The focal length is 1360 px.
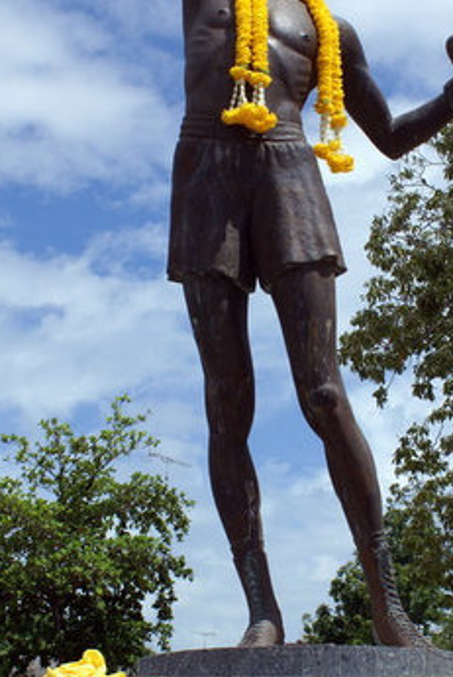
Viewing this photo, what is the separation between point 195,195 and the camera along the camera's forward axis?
216 inches

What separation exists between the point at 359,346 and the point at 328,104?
1294 cm

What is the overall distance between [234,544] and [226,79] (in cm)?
188

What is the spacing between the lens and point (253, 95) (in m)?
5.41

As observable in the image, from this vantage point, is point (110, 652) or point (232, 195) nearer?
point (232, 195)

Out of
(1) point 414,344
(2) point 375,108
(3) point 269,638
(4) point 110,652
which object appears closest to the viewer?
(3) point 269,638

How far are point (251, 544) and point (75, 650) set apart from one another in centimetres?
1904

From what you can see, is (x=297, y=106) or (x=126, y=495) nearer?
(x=297, y=106)

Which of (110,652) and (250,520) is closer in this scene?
(250,520)

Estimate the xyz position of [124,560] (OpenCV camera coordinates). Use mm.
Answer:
(-1755, 3823, 23588)

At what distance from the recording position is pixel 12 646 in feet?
78.8

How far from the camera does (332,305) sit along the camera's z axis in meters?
5.45

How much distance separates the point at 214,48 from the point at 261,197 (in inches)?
25.9

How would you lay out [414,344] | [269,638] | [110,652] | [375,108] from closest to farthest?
[269,638]
[375,108]
[414,344]
[110,652]

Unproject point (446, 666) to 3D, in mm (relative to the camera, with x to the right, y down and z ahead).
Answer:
(777, 1158, 4780)

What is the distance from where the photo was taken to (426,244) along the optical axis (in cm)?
1819

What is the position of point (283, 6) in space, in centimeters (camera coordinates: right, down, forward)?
(24, -140, 573)

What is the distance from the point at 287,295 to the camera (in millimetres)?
5416

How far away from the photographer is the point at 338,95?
5771 millimetres

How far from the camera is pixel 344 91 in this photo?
19.9 feet

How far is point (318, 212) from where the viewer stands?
545 centimetres

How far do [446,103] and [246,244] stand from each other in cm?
113

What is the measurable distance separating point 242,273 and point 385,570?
4.29ft
